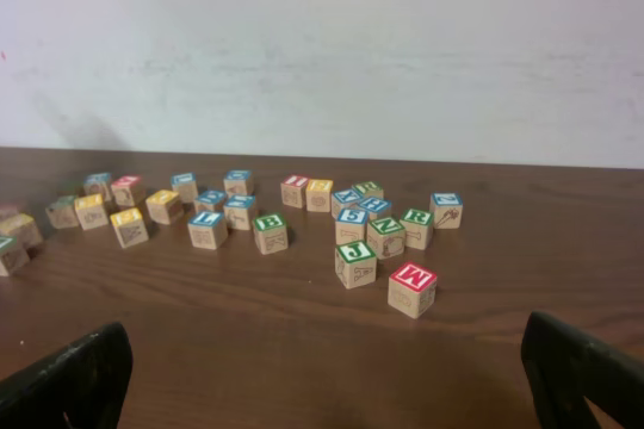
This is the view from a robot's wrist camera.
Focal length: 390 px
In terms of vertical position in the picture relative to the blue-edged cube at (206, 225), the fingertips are further down.
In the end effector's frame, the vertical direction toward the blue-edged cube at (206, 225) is down.
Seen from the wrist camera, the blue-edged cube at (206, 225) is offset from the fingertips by 12.0 centimetres left.
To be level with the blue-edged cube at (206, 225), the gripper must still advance 29.6 centimetres.
